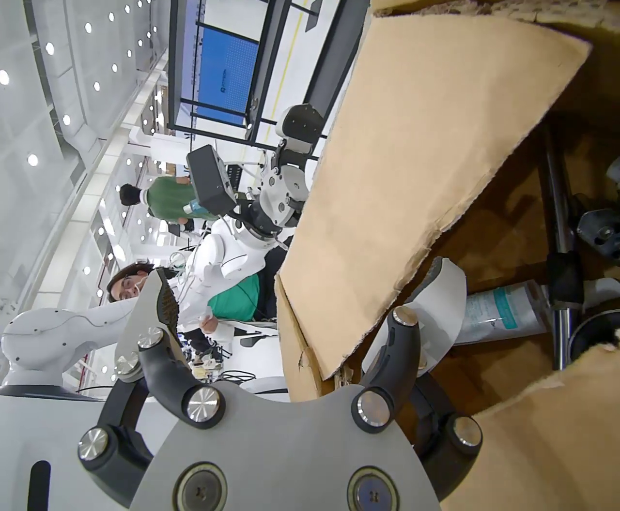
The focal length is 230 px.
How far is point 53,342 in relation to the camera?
397 millimetres

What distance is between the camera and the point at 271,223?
1.027ft

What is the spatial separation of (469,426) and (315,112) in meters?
0.297

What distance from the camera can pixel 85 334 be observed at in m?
0.444

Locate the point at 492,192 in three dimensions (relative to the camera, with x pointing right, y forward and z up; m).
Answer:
(0.175, 0.191, 0.051)

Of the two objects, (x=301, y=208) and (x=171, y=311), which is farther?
(x=301, y=208)

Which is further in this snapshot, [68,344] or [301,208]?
[68,344]

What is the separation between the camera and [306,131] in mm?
274

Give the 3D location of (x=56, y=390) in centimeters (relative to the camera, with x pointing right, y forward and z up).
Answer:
(-39.7, 36.8, -23.6)

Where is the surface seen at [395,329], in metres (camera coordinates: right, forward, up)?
(0.036, 0.081, -0.028)

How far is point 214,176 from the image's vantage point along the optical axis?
23.3 centimetres

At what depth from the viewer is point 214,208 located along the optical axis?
243mm

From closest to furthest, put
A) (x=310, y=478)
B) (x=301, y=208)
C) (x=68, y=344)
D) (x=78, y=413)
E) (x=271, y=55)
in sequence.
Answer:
(x=310, y=478) → (x=301, y=208) → (x=78, y=413) → (x=68, y=344) → (x=271, y=55)

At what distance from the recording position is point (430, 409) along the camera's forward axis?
0.252 feet

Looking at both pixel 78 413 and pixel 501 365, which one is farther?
pixel 78 413

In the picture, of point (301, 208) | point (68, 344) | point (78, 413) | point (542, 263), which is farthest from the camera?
point (68, 344)

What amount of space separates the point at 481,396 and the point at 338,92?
1.229m

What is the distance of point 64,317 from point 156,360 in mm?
535

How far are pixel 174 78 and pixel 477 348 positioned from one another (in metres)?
1.295

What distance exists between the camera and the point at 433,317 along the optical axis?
0.087 metres

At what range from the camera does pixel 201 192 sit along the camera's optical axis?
0.761ft

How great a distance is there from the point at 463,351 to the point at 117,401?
0.277m

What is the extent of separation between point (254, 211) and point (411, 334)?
269 millimetres
